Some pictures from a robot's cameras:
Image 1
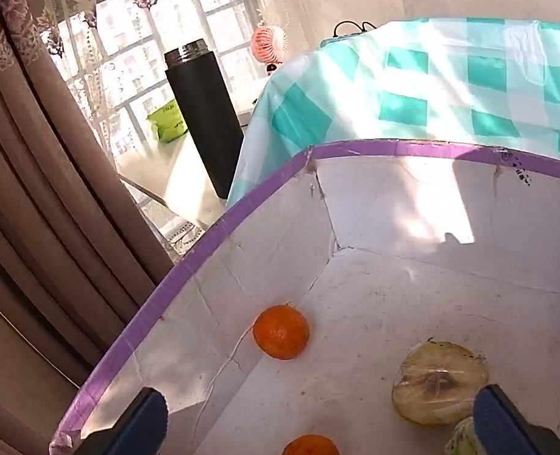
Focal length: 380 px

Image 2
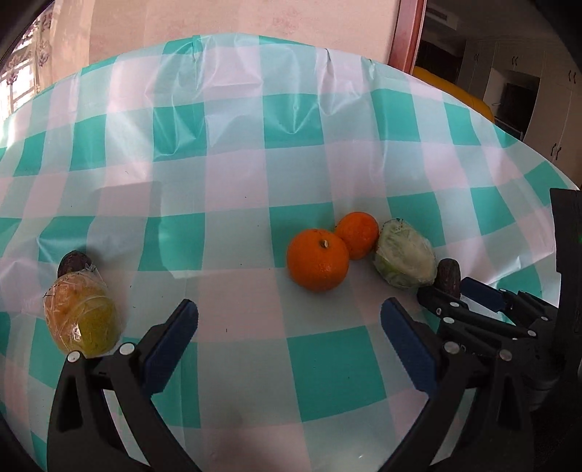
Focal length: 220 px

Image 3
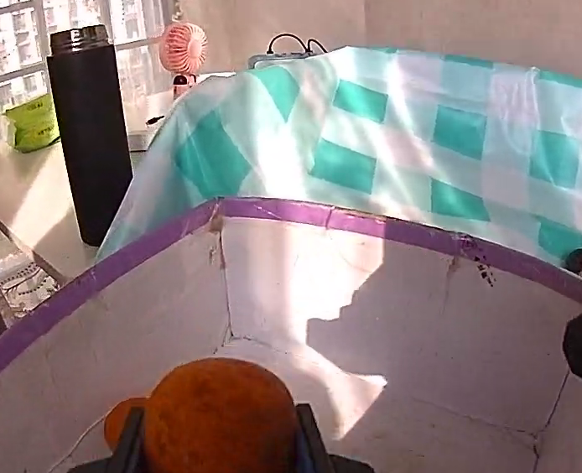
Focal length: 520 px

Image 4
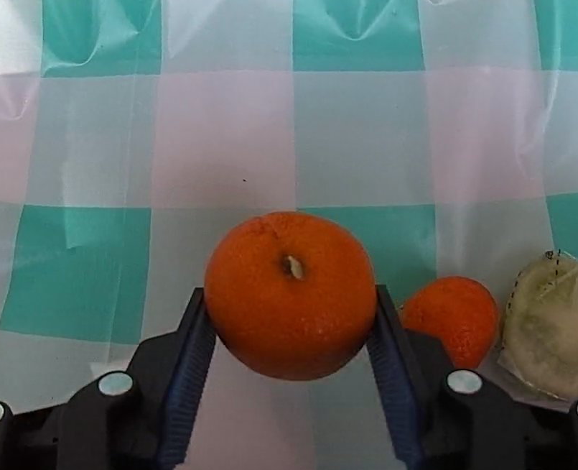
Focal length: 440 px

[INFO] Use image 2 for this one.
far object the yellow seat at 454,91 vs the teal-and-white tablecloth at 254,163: yellow seat
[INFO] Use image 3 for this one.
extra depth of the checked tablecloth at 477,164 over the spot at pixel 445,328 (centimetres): 22.4
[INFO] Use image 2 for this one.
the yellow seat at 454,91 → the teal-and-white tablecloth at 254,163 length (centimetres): 133.5
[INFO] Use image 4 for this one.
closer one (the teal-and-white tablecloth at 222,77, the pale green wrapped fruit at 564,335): pale green wrapped fruit
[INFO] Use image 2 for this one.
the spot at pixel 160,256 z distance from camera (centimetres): 16.1
